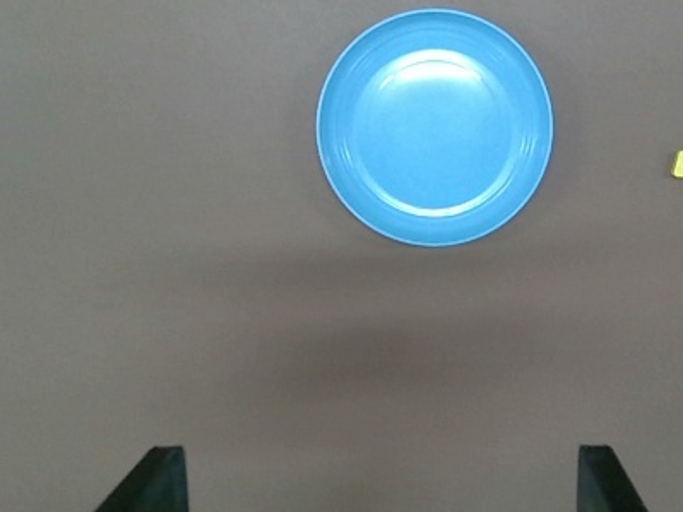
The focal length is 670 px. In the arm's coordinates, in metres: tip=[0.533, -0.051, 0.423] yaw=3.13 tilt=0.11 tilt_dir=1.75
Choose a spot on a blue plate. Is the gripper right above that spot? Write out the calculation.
Blue plate: at (433, 125)
Going straight down, the gripper lands at: (404, 189)
Gap right in the picture ≈ 0.026 m
Gap up in the picture ≈ 0.054 m
Picture right, in the arm's axes = (cos(yaw), sin(yaw)) = (cos(3.13), sin(3.13)) = (-1.000, 0.012)
Picture up, in the arm's axes = (-sin(yaw), cos(yaw)) = (-0.012, -1.000)
Move = gap right * picture right + gap up * picture up = 0.026 * (-1.000, 0.012) + 0.054 * (-0.012, -1.000) = (-0.027, -0.054) m
New position = tip + move = (0.533, -0.051) + (-0.027, -0.054) = (0.506, -0.105) m
Length of the move = sqrt((-0.027)^2 + (-0.054)^2) = 0.060 m
Lined up (within 0.02 m)? 0.060 >= 0.02, so no
